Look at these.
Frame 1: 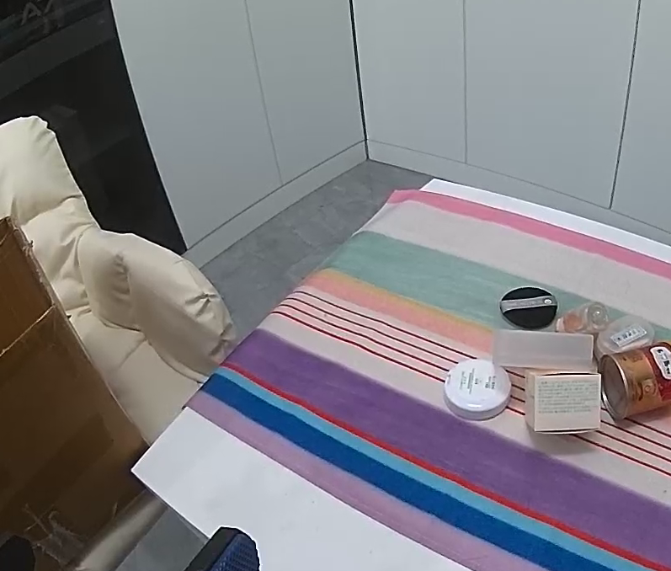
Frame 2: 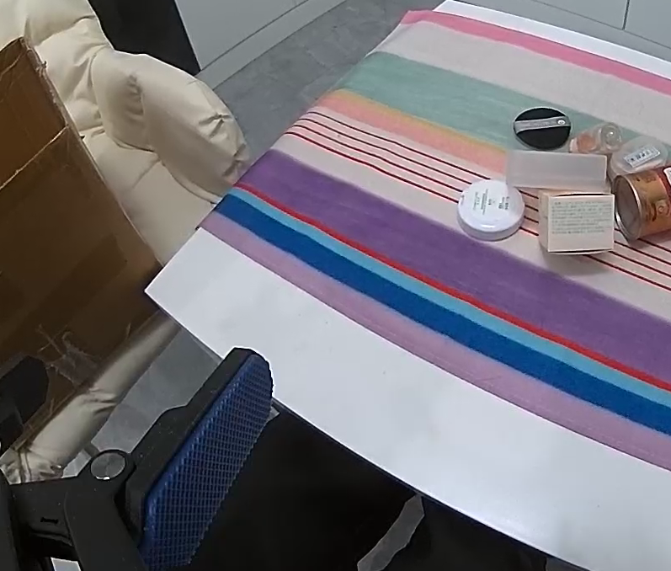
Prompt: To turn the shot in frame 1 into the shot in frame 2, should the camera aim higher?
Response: No.

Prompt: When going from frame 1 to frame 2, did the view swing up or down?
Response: Down.

